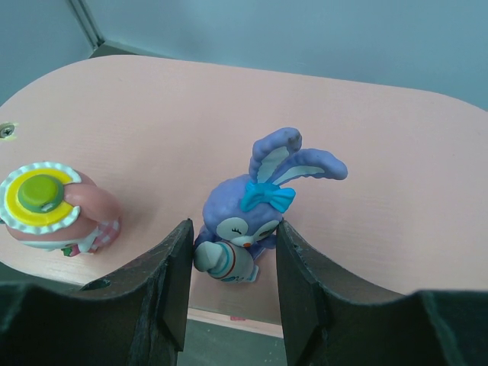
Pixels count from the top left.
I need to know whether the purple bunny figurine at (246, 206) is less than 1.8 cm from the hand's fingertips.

no

